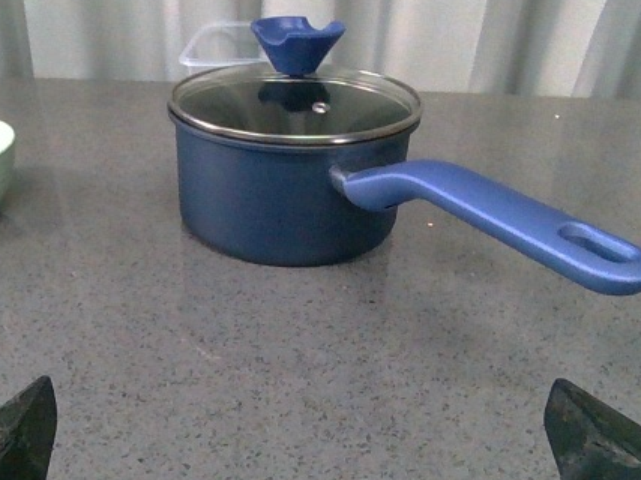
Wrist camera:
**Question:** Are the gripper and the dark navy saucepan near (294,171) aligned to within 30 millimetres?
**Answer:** no

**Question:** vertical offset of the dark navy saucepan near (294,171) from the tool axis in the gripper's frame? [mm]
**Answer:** 61 millimetres down

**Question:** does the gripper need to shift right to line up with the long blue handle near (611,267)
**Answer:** yes

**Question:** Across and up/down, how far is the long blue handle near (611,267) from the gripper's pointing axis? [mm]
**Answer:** 124 millimetres right, 38 millimetres down

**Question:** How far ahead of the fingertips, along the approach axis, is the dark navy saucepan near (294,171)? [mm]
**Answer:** 256 millimetres

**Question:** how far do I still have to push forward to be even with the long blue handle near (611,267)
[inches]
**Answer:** 4.2 inches

